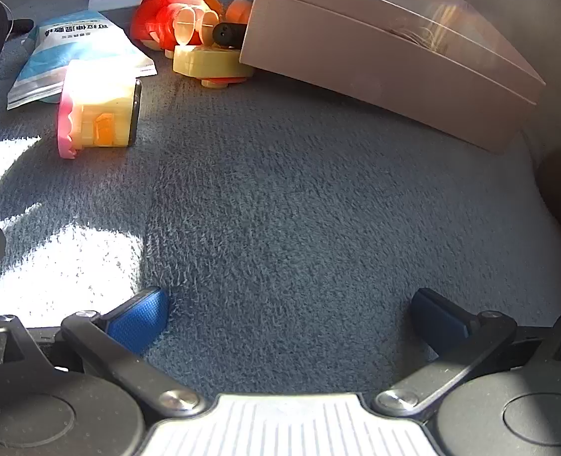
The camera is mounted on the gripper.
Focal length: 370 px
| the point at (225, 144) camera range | 0.201 m |
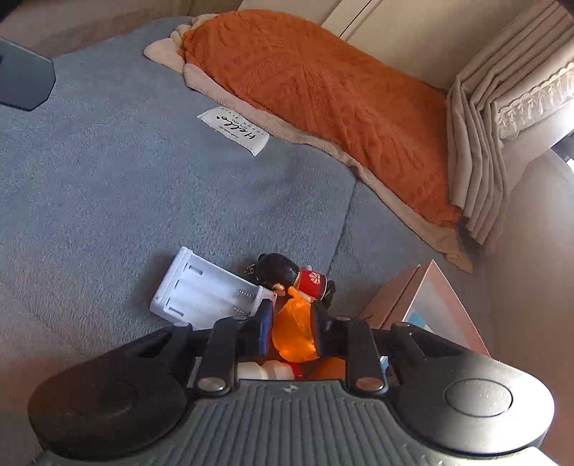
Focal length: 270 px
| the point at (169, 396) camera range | 0.047 m |
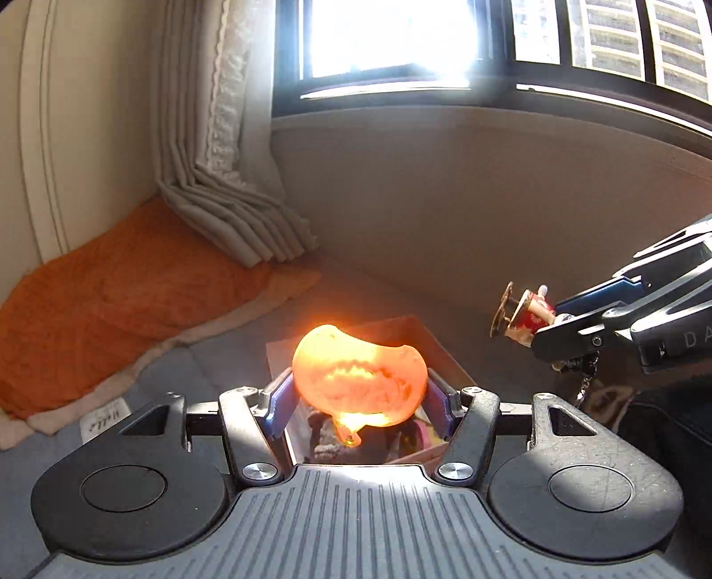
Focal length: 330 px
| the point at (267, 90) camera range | 0.594 m |
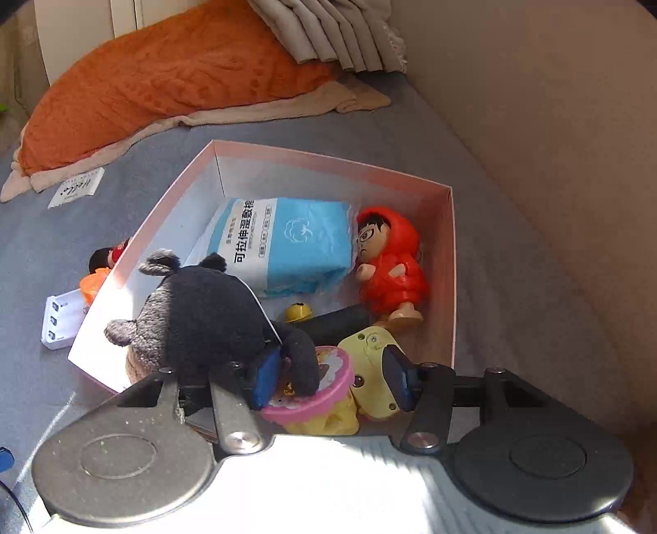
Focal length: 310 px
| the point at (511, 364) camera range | 0.193 m |
